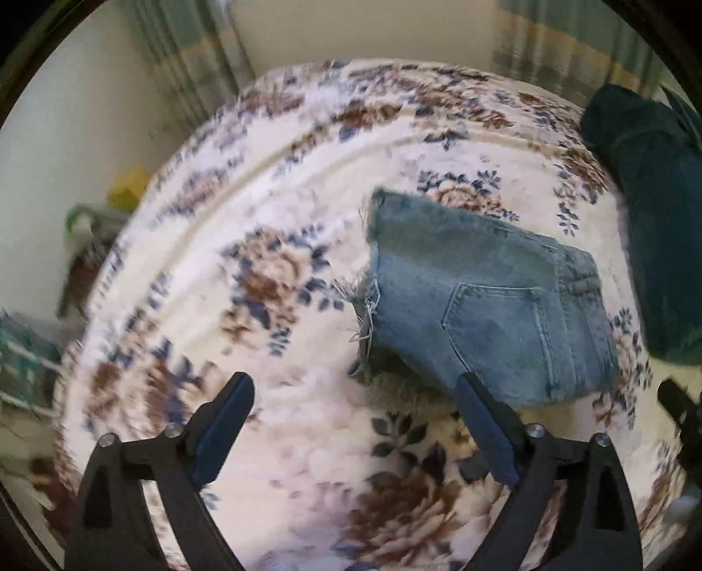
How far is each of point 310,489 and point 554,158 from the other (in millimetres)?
905

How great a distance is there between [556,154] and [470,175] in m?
0.343

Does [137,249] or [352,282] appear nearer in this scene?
[352,282]

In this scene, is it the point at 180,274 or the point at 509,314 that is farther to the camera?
the point at 180,274

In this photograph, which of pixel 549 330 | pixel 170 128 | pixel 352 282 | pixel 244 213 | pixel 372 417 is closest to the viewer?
pixel 549 330

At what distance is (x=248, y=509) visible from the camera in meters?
0.276

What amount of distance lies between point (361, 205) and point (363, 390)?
32.4 cm

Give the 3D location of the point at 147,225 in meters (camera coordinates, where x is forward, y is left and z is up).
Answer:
(0.571, 0.570, 0.205)

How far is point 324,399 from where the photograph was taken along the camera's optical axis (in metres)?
0.343

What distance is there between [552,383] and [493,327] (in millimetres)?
106

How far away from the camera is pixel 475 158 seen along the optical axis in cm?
51.5

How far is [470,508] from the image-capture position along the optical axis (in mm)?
257

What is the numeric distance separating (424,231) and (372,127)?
0.447 metres

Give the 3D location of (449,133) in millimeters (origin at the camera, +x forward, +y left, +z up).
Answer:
(556, -250, 418)

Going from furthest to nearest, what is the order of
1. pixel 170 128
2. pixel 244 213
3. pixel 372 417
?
pixel 170 128 > pixel 244 213 > pixel 372 417

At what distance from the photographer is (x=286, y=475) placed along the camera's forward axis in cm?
30.1

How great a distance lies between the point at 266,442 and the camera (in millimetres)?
322

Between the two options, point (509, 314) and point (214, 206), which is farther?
point (214, 206)

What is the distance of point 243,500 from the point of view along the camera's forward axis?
0.927 feet

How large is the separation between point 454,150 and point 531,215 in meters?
0.233

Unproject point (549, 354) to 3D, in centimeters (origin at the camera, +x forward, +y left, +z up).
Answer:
(25.2, -23.7, -6.7)

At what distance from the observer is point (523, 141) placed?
0.528m

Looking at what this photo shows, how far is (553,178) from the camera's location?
1.553ft
